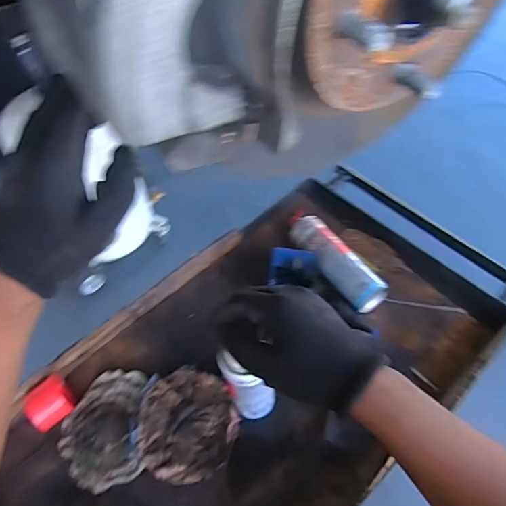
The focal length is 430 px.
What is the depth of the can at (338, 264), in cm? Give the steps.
Opposite edges: (294, 219), (380, 305)
Physical size ~ 22.4 cm
Size in pixels = sqrt((380 - 294)**2 + (305 - 219)**2) = 122 px
Distance from the camera = focal length * physical size / size in pixels = 430 * 22.4 / 122 = 79.0 cm
